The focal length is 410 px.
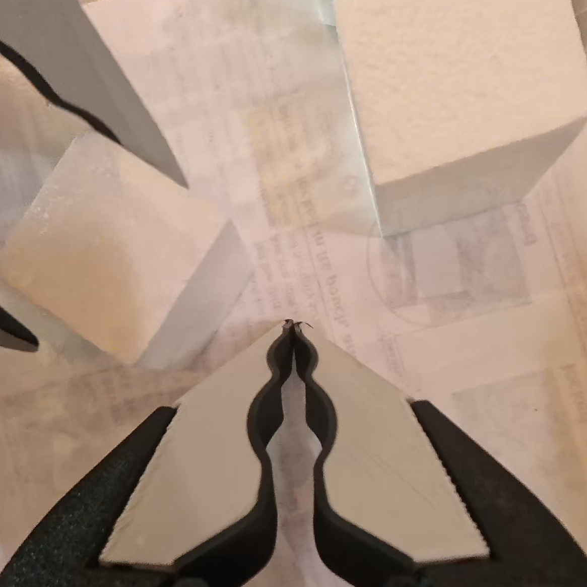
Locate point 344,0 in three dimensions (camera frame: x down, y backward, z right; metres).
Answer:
(-0.068, -0.114, 0.013)

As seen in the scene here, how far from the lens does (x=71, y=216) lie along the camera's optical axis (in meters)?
0.117

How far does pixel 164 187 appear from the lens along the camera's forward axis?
0.117 metres

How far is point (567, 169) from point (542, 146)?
0.158 ft

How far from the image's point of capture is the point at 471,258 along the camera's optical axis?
0.470ft

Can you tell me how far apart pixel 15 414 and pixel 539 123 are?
199 mm

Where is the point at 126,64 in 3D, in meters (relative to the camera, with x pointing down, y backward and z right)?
(-0.089, -0.187, -0.068)

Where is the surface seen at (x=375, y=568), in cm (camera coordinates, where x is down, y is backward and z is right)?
(4.6, -6.0, 1.4)

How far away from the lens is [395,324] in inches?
5.69

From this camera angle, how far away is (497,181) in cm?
12.0

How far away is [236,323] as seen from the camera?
15.7 cm

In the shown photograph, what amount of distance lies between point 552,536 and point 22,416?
183 millimetres

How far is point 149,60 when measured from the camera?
18.5cm

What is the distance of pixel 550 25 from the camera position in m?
0.102

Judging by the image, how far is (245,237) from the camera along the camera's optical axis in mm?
162
